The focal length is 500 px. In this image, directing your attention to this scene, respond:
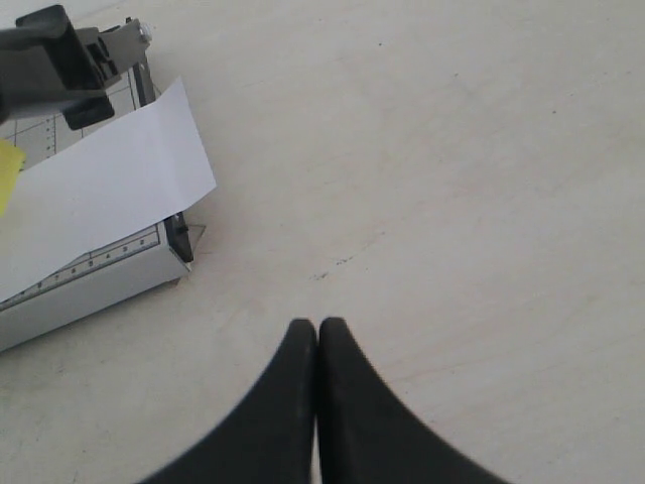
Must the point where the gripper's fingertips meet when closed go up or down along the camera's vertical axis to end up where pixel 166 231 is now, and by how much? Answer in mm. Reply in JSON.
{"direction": "up", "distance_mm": 25}

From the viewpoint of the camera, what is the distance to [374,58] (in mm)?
381

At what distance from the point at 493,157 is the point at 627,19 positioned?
15.2 centimetres

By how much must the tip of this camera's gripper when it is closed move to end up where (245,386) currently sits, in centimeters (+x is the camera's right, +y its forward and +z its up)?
(-3.7, 13.7, -5.5)

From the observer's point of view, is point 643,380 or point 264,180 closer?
point 643,380

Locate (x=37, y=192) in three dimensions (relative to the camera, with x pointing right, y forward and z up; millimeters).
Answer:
(-179, 322, 14)

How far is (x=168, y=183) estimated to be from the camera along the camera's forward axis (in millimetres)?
298

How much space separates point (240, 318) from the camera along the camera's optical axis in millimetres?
281

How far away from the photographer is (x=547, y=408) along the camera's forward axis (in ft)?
0.730

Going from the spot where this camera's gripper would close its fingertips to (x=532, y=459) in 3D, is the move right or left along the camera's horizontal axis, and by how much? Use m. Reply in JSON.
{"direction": "right", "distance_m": 0.091}

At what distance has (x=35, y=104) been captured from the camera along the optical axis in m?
0.181

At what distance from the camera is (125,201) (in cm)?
29.9

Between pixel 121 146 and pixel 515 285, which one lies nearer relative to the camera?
pixel 515 285

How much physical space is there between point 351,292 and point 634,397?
0.447 ft

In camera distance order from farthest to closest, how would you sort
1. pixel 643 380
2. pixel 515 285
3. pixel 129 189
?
pixel 129 189 → pixel 515 285 → pixel 643 380

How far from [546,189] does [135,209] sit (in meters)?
0.237

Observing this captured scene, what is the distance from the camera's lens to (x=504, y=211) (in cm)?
28.3

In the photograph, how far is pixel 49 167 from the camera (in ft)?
1.092

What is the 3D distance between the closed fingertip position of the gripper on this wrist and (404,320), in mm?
147

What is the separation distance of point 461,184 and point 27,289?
0.833ft

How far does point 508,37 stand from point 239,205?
0.747ft

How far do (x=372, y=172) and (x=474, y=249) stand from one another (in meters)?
0.082

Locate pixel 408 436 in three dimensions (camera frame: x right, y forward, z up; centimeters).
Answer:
(1.3, 7.1, -3.1)

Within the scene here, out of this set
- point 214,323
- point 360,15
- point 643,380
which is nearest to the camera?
point 643,380

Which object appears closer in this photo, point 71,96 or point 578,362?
point 71,96

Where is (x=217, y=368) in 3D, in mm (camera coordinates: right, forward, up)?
(-54, 267, -82)

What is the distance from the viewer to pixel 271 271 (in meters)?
0.294
